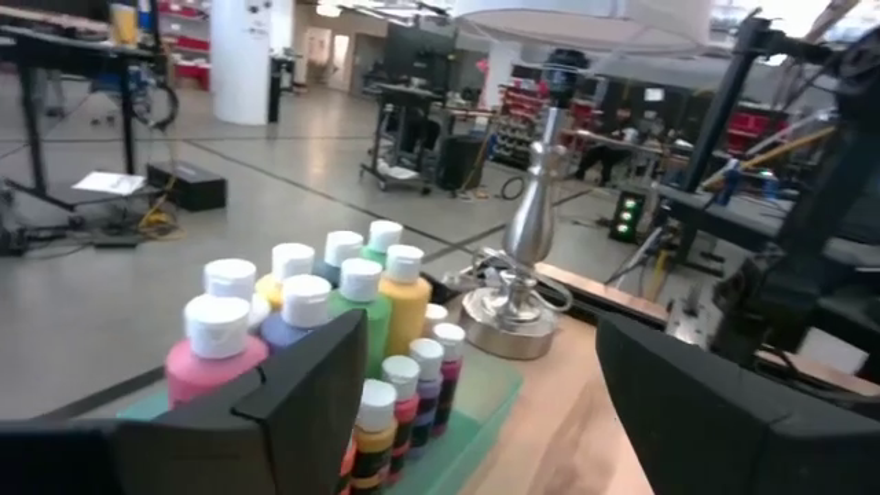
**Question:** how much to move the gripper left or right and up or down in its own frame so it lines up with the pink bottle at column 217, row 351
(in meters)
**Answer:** Left 0.125 m, down 0.068 m

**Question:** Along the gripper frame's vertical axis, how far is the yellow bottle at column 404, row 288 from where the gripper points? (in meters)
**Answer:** Down 0.090 m

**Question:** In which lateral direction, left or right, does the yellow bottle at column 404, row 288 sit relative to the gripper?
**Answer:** Left

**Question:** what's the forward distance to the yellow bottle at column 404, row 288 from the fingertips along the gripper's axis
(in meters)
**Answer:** 0.220 m

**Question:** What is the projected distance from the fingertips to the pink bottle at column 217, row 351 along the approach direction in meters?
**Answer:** 0.096 m

